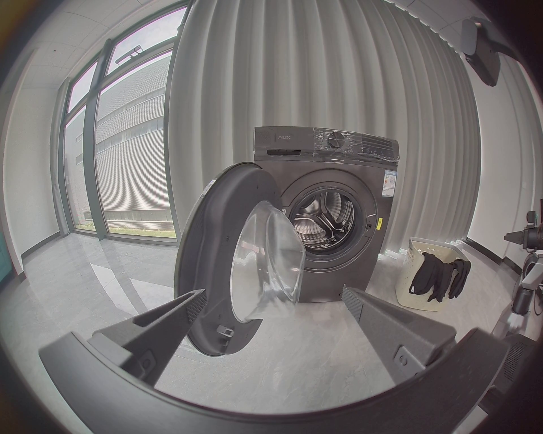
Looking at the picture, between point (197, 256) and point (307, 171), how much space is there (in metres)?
0.47

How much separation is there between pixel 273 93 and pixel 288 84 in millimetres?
119

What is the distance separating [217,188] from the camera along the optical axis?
20.1cm

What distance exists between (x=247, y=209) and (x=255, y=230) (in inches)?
1.65

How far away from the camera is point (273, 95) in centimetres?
76.6

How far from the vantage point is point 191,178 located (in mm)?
928

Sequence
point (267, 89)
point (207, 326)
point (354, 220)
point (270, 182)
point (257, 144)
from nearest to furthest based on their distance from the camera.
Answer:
1. point (207, 326)
2. point (270, 182)
3. point (257, 144)
4. point (354, 220)
5. point (267, 89)

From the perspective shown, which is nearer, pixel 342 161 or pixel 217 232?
pixel 217 232

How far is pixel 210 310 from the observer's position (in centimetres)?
17.3

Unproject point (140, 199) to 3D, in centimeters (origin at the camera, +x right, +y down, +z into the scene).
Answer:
(-141.9, -18.6, 126.5)

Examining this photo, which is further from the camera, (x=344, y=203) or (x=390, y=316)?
(x=344, y=203)

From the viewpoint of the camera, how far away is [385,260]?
104.1 cm

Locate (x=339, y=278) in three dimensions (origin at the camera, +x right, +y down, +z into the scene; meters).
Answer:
(0.339, 0.303, 0.653)

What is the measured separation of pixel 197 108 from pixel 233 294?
41.93 inches

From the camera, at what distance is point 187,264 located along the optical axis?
0.16m

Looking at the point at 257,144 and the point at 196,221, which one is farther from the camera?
the point at 257,144

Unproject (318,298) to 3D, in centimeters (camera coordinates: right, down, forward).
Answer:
(25.1, 43.7, 70.3)

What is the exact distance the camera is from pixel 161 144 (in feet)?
3.40

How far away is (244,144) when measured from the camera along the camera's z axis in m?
0.87

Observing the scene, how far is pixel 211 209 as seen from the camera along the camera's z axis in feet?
0.60

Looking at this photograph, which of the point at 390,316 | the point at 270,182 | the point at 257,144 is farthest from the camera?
the point at 257,144

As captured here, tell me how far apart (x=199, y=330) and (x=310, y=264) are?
22.29 inches

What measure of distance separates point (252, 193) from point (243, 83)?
36.58 inches
